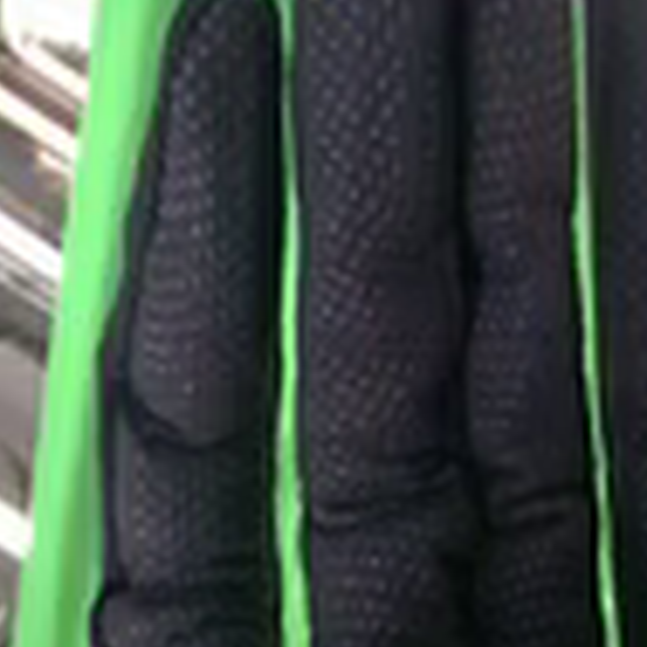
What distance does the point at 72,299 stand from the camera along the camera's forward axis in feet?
4.556

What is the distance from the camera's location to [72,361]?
139.9 cm

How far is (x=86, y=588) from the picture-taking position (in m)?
1.420

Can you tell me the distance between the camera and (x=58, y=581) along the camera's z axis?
56.15 inches
